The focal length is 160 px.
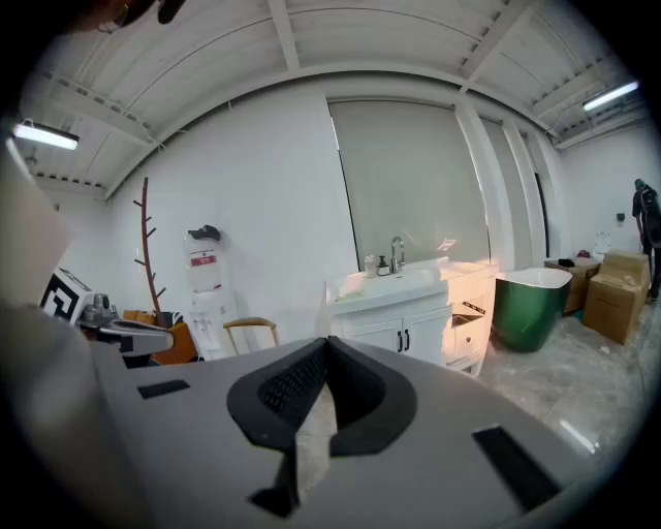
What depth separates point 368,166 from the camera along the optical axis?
1252 millimetres

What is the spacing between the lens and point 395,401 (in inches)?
1.72

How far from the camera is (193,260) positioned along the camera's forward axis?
94.3cm

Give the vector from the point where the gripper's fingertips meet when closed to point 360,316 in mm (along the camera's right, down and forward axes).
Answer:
(145, 202, 582)

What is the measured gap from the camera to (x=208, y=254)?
1.017 meters

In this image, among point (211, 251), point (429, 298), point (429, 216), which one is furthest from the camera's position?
point (429, 216)

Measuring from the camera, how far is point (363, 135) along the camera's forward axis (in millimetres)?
1237

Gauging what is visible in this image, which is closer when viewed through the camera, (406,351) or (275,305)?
(406,351)

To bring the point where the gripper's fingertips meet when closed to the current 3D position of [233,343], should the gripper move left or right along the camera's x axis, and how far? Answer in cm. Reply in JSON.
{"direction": "left", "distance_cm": 63.3}

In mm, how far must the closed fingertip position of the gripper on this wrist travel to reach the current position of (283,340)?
1332

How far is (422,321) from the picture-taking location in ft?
2.276

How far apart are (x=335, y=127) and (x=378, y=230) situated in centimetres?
110.1

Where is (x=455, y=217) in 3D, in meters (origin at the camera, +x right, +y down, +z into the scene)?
(1.242, -0.437, 1.276)

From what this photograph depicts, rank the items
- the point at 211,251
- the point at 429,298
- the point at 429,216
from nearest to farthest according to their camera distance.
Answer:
the point at 429,298 → the point at 211,251 → the point at 429,216

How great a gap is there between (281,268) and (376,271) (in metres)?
0.714

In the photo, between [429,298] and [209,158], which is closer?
[429,298]

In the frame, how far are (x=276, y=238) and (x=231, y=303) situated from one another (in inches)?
26.25

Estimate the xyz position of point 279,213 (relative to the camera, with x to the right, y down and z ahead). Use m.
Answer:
(-0.400, -0.373, 1.148)

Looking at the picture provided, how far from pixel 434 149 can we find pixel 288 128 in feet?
4.749

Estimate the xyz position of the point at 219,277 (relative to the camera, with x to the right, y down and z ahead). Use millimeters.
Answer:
(-930, 134, 1136)

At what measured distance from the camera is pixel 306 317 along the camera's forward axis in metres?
1.195

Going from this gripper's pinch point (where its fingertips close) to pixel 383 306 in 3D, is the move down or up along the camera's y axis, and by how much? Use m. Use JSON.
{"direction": "down", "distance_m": 0.154}

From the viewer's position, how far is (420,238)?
1290 mm

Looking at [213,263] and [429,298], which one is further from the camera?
[213,263]

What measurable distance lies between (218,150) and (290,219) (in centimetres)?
108.8

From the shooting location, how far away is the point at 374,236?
1.289 m

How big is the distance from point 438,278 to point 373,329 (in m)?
0.688
